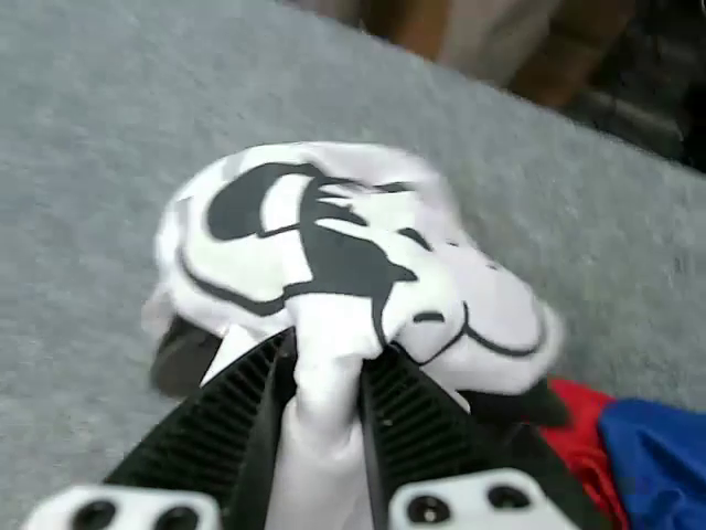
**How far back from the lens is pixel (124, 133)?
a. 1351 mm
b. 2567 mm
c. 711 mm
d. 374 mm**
d

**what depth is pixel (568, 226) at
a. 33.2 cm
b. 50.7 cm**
a

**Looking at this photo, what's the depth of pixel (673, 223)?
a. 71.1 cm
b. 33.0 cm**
b

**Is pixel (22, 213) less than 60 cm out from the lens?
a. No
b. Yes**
b

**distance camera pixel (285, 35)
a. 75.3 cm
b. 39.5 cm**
b

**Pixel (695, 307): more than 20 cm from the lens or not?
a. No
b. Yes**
b

